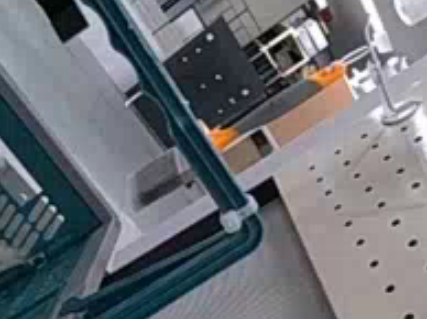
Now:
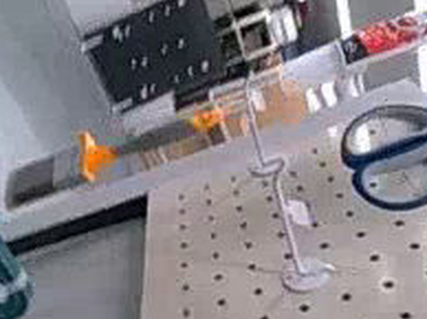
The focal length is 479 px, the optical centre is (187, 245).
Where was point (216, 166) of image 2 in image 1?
[339, 131]
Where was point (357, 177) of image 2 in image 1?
out of view
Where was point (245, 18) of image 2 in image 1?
[271, 40]
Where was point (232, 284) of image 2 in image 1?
[417, 224]
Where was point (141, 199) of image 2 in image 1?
[268, 183]
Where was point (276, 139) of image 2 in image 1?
[398, 87]
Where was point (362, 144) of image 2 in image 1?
out of view
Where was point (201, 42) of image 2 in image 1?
[236, 75]
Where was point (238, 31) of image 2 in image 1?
[268, 54]
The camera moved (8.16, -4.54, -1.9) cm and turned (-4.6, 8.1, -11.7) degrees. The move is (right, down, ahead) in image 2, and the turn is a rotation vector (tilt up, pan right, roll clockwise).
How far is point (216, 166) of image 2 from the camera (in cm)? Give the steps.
In image 1: (339, 131)
Lens distortion: small
Corrected for the turn = (339, 131) rotated by (4.6, -8.1, 11.7) degrees = (293, 121)
Parallax in x = 293 − 216 = 77 px
Pixels from centre = 293 − 187 = 106 px
Depth = (focal length × move right − pixels from centre × move ahead) ÷ parallax = (479 × 8.16 − 106 × (-1.9)) ÷ 77 = (3908.64 − (-201.4)) ÷ 77 = 4110.04 ÷ 77 = 53.4 cm
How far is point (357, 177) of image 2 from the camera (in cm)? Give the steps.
In image 1: out of view, so can't triangulate
Depth by eye ≈ 28.7 cm
